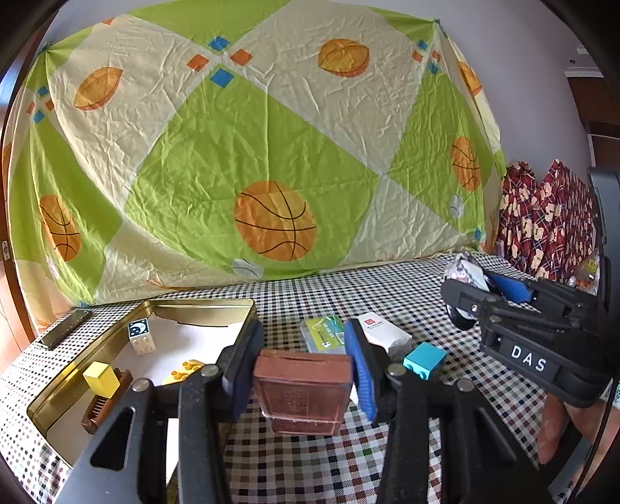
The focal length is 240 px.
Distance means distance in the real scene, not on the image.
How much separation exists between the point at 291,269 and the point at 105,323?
0.414m

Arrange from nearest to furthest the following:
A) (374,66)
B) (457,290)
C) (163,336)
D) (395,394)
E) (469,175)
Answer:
1. (395,394)
2. (457,290)
3. (163,336)
4. (374,66)
5. (469,175)

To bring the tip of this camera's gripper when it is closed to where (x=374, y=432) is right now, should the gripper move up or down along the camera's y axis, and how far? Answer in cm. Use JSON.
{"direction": "down", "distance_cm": 10.5}

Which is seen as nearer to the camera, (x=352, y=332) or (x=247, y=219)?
(x=352, y=332)

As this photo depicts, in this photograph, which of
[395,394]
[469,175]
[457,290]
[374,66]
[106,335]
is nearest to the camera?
[395,394]

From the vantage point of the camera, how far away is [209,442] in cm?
4.4

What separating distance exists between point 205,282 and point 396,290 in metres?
0.387

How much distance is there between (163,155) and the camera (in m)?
0.352

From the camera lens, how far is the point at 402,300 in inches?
14.88

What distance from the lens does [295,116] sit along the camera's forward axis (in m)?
0.394

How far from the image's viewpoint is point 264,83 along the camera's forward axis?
0.360 m

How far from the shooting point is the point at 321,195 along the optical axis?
0.450 meters

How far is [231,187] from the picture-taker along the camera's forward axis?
1.331ft

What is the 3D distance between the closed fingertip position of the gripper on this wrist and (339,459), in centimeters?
11.7

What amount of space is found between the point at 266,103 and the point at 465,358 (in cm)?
52.0

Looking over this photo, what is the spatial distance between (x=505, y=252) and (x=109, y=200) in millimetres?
1126

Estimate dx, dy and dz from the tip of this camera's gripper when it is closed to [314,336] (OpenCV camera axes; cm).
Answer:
(1.4, 4.7, 13.5)

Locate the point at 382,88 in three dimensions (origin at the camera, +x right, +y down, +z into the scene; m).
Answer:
(0.184, -0.408, 0.415)

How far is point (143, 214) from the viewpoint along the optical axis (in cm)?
38.1

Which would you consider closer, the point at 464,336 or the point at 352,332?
the point at 352,332

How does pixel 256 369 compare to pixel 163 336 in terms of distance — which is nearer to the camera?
pixel 256 369

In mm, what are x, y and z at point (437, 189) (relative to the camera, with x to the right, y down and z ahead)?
(341, -192, 511)

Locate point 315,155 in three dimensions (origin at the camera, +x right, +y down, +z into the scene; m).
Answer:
(0.023, -0.212, 0.425)

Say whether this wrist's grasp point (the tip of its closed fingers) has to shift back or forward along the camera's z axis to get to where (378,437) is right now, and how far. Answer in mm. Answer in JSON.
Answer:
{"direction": "forward", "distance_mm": 20}

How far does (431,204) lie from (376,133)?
0.222 m

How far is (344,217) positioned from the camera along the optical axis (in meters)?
0.474

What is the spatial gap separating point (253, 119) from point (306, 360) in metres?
0.432
